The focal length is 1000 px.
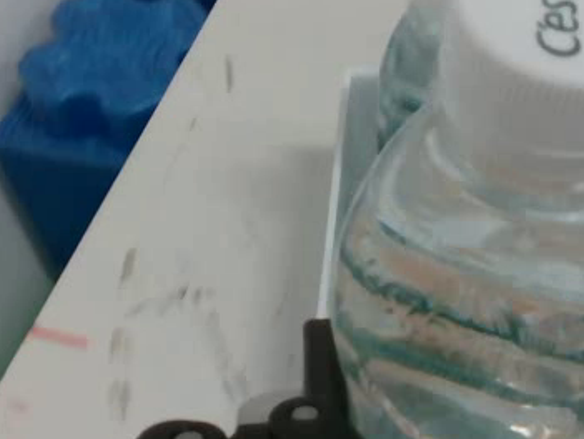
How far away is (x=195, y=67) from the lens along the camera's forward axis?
627mm

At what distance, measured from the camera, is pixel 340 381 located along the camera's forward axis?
0.544 feet

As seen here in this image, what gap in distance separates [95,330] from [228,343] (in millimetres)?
69

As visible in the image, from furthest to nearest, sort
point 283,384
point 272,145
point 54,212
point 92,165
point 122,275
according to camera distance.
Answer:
point 54,212
point 92,165
point 272,145
point 122,275
point 283,384

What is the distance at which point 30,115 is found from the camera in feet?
2.29

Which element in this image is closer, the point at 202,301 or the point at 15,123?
the point at 202,301

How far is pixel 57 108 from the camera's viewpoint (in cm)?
66.8

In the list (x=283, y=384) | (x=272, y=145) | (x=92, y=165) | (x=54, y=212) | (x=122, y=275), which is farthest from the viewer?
(x=54, y=212)

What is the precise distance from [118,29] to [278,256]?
250mm

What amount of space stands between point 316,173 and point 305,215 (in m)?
0.03

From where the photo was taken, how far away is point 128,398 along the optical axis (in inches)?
19.05

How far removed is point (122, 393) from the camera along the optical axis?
0.49 m

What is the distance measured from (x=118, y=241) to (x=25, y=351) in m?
0.08

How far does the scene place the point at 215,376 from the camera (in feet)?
1.60

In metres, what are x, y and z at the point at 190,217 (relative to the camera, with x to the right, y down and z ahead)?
(-0.056, -0.001, 0.551)

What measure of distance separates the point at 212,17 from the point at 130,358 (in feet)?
0.84

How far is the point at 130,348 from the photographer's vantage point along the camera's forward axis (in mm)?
501

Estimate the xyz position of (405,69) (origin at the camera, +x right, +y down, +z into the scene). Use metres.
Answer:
(0.045, -0.060, 0.402)

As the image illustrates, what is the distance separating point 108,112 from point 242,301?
0.20m

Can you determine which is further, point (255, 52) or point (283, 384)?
point (255, 52)

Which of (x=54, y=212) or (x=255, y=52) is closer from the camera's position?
(x=255, y=52)

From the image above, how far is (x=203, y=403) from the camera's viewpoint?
1.569ft

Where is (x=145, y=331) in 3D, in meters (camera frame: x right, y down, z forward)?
(-0.074, 0.057, 0.507)
